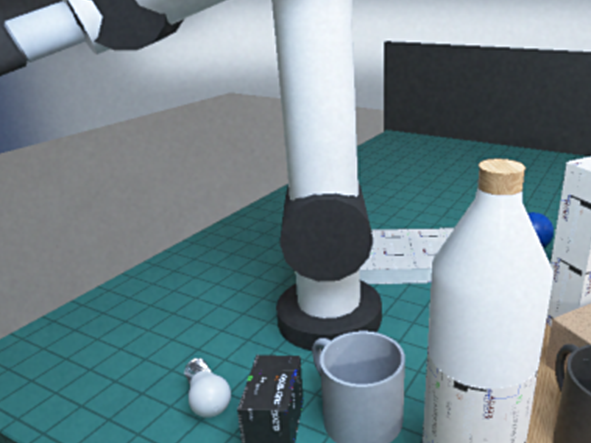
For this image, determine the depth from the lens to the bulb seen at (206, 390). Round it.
roughly 0.57 m
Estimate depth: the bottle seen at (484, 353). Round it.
roughly 0.36 m
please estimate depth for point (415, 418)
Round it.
roughly 0.56 m
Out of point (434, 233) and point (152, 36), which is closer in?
point (152, 36)
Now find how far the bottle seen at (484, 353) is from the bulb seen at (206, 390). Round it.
roughly 0.32 m
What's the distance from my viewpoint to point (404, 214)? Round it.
roughly 1.04 m
